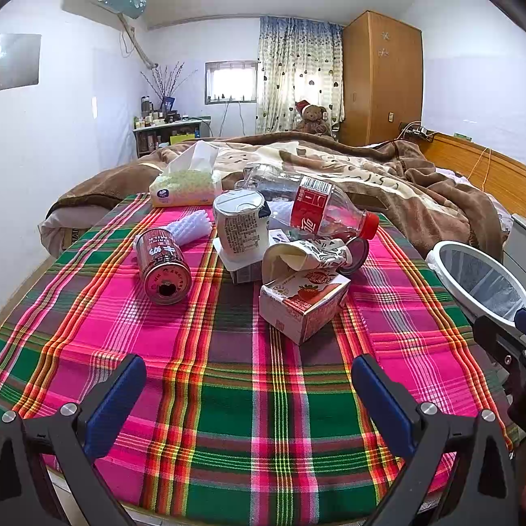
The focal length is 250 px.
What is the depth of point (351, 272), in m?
0.281
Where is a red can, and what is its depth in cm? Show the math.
Pixel: (163, 265)
Endpoints: (139, 273), (185, 260)
Size in pixels = √((185 − 139)² + (273 − 260)²) = 48 px
Actual size ≈ 4.6 cm
Distance = focal length × actual size / size in pixels = 250 × 4.6 / 48 = 24.0 cm
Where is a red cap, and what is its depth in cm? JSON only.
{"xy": [370, 226], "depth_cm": 23.4}
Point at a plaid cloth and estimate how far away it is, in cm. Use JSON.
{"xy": [245, 397], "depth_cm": 16.6}
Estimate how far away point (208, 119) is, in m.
2.213
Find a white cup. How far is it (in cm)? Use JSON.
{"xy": [241, 229], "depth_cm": 22.6}
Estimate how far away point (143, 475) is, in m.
0.114
